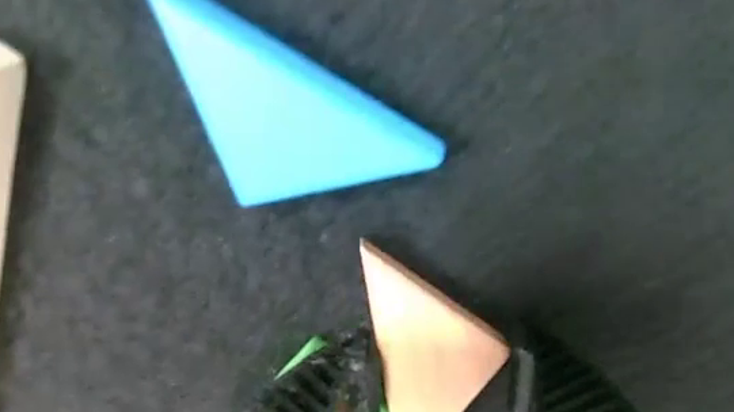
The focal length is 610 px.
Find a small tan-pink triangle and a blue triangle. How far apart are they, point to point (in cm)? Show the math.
Small tan-pink triangle: at (425, 342), depth ≈ 12.1 cm
Blue triangle: at (282, 111), depth ≈ 9.7 cm
Difference across the image ≈ 4.5 cm
Depth difference = 12.1 - 9.7 = 2.4 cm
Straight-line distance = sqrt(difference across the image^2 + depth difference^2) = sqrt(4.5^2 + 2.4^2) = 5.1 cm
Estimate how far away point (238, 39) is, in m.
0.092
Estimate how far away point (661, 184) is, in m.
0.101
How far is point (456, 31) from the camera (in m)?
0.092
